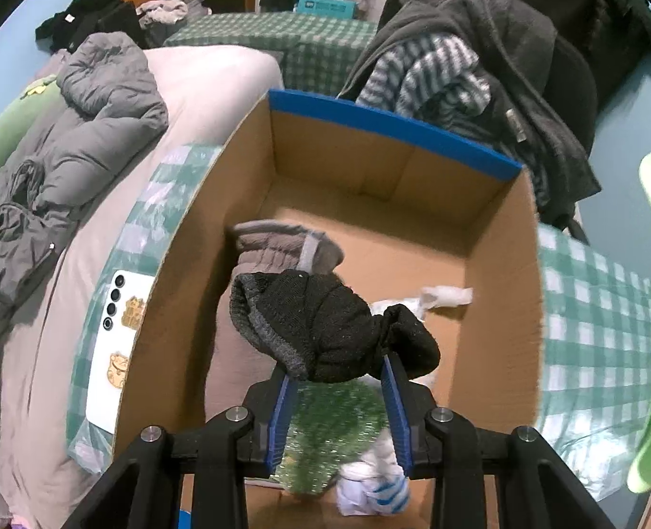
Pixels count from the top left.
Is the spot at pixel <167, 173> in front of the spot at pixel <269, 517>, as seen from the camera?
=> no
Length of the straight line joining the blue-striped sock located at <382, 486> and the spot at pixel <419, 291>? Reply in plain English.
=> A straight line from the blue-striped sock located at <382, 486> to the spot at pixel <419, 291> would be 6.8 in long.
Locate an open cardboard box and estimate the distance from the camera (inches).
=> <387, 120>, 7.9 in
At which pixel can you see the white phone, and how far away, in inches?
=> <115, 344>, 8.5 in
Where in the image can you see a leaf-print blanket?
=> No leaf-print blanket in view, so I can't say.
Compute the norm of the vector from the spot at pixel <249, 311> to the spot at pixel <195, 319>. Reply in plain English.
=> Straight-line distance, the spot at pixel <249, 311> to the spot at pixel <195, 319>: 3.9 in.
